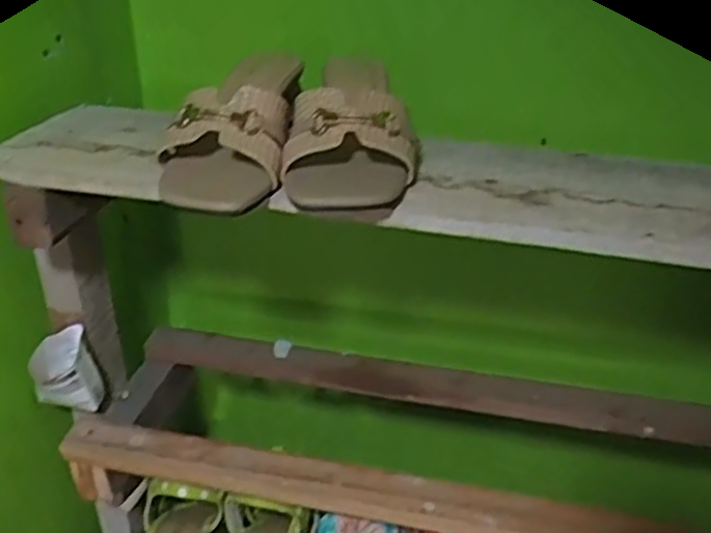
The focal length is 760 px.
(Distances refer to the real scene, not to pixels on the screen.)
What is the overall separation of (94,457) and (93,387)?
0.217 ft

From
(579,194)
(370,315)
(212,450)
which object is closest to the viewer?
(579,194)

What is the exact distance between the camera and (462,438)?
39.37 inches

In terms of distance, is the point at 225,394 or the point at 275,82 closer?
the point at 275,82

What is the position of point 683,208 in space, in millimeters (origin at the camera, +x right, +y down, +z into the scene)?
(209, -37, 483)

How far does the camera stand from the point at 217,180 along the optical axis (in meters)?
0.520

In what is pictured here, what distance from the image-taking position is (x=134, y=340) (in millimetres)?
961

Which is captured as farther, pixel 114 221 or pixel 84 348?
pixel 114 221

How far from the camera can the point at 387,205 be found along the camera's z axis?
50.9cm

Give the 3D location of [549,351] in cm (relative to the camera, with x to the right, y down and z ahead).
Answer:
(22.5, 9.8, 88.2)

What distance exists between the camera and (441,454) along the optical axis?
1.044 meters

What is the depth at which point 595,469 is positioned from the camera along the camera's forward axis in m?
0.967

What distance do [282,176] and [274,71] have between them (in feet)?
0.419

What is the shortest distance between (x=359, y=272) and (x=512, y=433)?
29.6 cm

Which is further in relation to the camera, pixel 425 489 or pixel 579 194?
pixel 425 489

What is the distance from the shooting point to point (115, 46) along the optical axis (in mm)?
801

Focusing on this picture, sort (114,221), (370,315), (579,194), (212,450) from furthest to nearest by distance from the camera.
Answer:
(370,315), (114,221), (212,450), (579,194)

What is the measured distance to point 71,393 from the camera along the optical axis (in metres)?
0.703

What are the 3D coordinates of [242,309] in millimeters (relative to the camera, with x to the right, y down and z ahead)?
(-149, 57, 1002)

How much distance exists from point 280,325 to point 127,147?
46.0 centimetres

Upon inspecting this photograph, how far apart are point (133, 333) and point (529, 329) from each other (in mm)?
487

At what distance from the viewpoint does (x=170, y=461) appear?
0.682m

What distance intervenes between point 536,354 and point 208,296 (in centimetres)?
42.4
